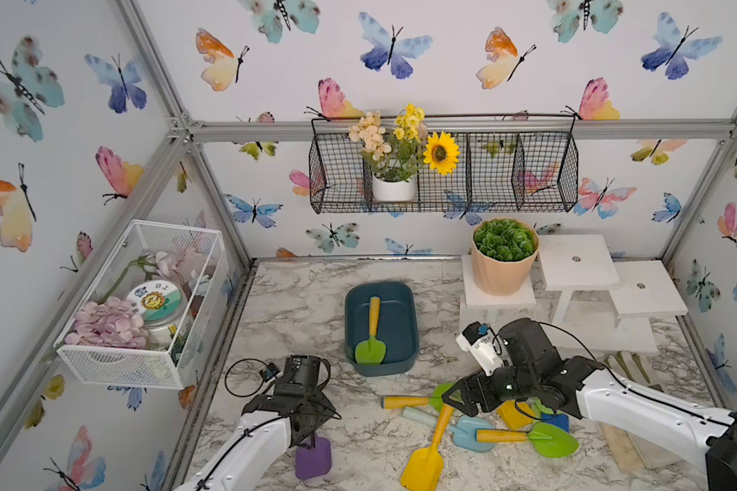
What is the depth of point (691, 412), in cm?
50.2
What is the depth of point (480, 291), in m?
0.950
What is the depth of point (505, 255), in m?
0.864
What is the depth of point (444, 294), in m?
1.161
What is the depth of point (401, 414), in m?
0.921
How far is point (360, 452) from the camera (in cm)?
89.6
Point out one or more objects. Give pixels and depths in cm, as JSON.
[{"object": "green shovel", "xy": [550, 439], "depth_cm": 88.9}, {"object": "terracotta pot green plant", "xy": [504, 249], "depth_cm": 85.6}]
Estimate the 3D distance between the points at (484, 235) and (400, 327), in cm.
33.2
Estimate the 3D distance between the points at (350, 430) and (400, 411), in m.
0.111
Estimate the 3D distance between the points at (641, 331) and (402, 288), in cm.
59.0
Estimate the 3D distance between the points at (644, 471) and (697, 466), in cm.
43.3
